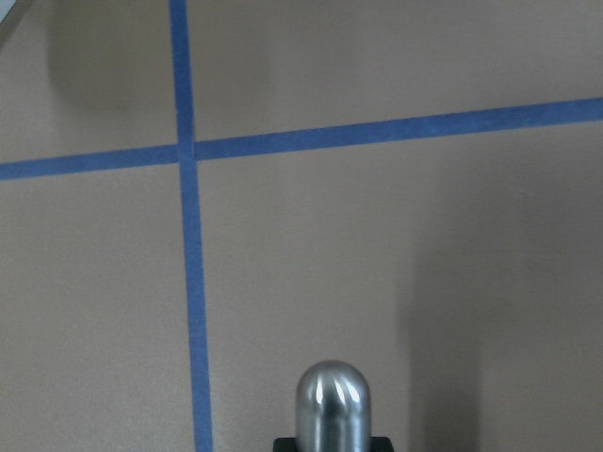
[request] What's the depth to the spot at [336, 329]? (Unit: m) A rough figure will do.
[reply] 0.21 m
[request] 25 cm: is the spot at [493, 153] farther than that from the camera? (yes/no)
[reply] no
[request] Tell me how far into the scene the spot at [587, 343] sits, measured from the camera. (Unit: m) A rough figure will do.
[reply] 0.18 m
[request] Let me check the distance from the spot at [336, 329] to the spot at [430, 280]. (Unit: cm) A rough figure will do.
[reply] 5 cm
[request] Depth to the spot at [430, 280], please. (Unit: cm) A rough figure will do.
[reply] 20 cm
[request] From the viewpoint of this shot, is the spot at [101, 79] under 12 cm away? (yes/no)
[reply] no
